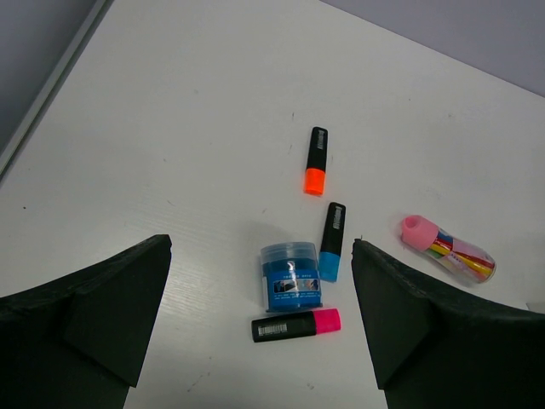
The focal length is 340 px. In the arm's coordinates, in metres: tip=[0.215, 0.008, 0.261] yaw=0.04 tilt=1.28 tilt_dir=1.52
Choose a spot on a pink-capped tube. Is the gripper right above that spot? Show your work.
Pink-capped tube: at (447, 249)
Going straight down, the gripper lands at: (205, 302)
Error right in the image: about 0.305 m
Error up in the image: about 0.073 m
Image right, in the arm's axes = (cos(yaw), sin(yaw)) = (cos(0.04), sin(0.04)) = (0.999, 0.040)
Image up, in the arm's axes = (-sin(yaw), cos(yaw)) = (-0.040, 0.999)
Move = error right * image right + error up * image up = 0.305 * (0.999, 0.040) + 0.073 * (-0.040, 0.999) = (0.302, 0.085) m
New position = tip + move = (0.215, 0.008) + (0.302, 0.085) = (0.517, 0.093) m
Distance to move = sqrt(0.302^2 + 0.085^2) = 0.314 m
Lined up (within 0.02 m)? 0.314 >= 0.02, so no
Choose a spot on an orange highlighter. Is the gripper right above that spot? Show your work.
Orange highlighter: at (315, 161)
Going straight down, the gripper lands at: (205, 302)
Error right in the image: about 0.132 m
Error up in the image: about 0.190 m
Image right, in the arm's axes = (cos(yaw), sin(yaw)) = (cos(0.04), sin(0.04)) = (0.999, 0.040)
Image up, in the arm's axes = (-sin(yaw), cos(yaw)) = (-0.040, 0.999)
Move = error right * image right + error up * image up = 0.132 * (0.999, 0.040) + 0.190 * (-0.040, 0.999) = (0.124, 0.195) m
New position = tip + move = (0.215, 0.008) + (0.124, 0.195) = (0.339, 0.203) m
Distance to move = sqrt(0.124^2 + 0.195^2) = 0.231 m
Lined up (within 0.02 m)? 0.231 >= 0.02, so no
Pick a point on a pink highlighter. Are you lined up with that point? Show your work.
Pink highlighter: at (297, 324)
Going straight down, the gripper lands at: (205, 302)
Error right in the image: about 0.102 m
Error up in the image: about -0.022 m
Image right, in the arm's axes = (cos(yaw), sin(yaw)) = (cos(0.04), sin(0.04)) = (0.999, 0.040)
Image up, in the arm's axes = (-sin(yaw), cos(yaw)) = (-0.040, 0.999)
Move = error right * image right + error up * image up = 0.102 * (0.999, 0.040) + (-0.022) * (-0.040, 0.999) = (0.103, -0.018) m
New position = tip + move = (0.215, 0.008) + (0.103, -0.018) = (0.318, -0.010) m
Distance to move = sqrt(0.103^2 + (-0.018)^2) = 0.105 m
Lined up (within 0.02 m)? 0.105 >= 0.02, so no
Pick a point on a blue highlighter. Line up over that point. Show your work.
Blue highlighter: at (332, 241)
Going straight down, the gripper lands at: (205, 302)
Error right in the image: about 0.151 m
Error up in the image: about 0.079 m
Image right, in the arm's axes = (cos(yaw), sin(yaw)) = (cos(0.04), sin(0.04)) = (0.999, 0.040)
Image up, in the arm's axes = (-sin(yaw), cos(yaw)) = (-0.040, 0.999)
Move = error right * image right + error up * image up = 0.151 * (0.999, 0.040) + 0.079 * (-0.040, 0.999) = (0.148, 0.085) m
New position = tip + move = (0.215, 0.008) + (0.148, 0.085) = (0.363, 0.093) m
Distance to move = sqrt(0.148^2 + 0.085^2) = 0.171 m
Lined up before the move (within 0.02 m)? 0.171 >= 0.02, so no
